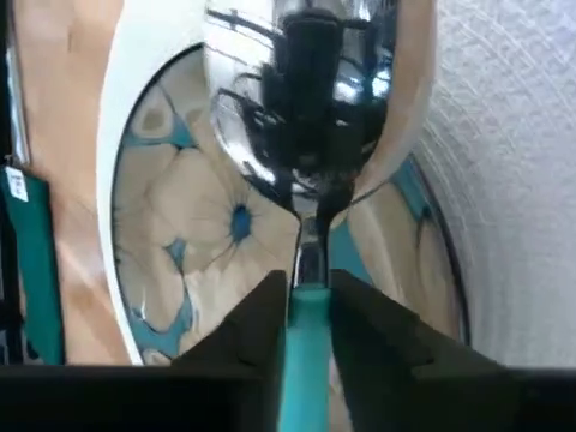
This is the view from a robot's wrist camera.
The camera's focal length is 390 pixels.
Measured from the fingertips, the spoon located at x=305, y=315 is 2cm away.
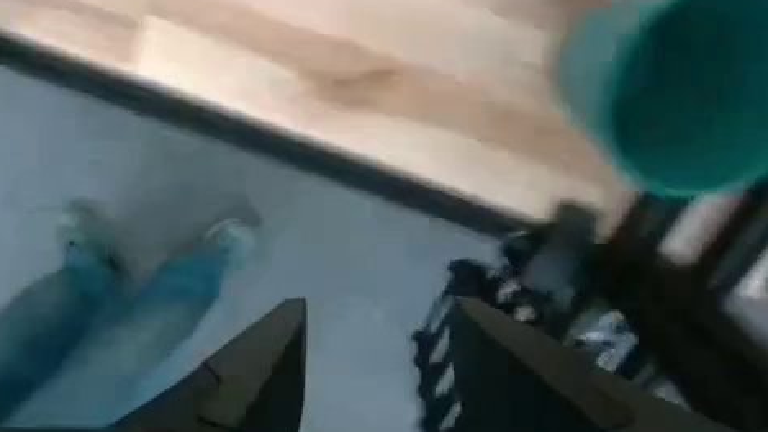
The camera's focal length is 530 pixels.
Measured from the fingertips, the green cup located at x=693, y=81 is 26cm away.
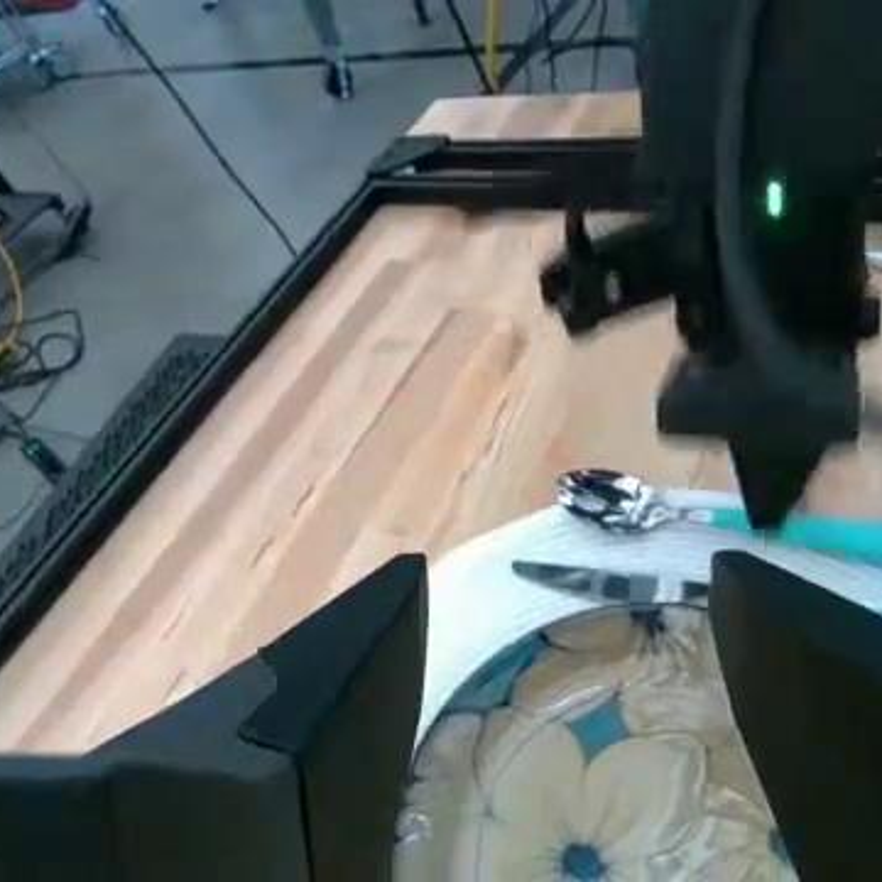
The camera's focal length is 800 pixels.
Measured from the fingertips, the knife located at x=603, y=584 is 31cm away.
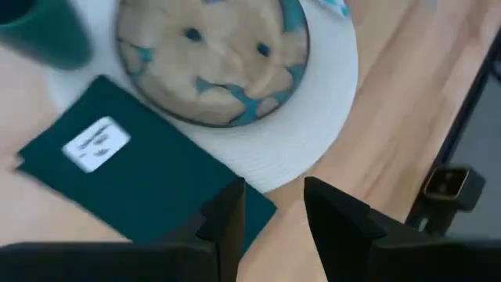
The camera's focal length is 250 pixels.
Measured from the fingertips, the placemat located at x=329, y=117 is 23cm away.
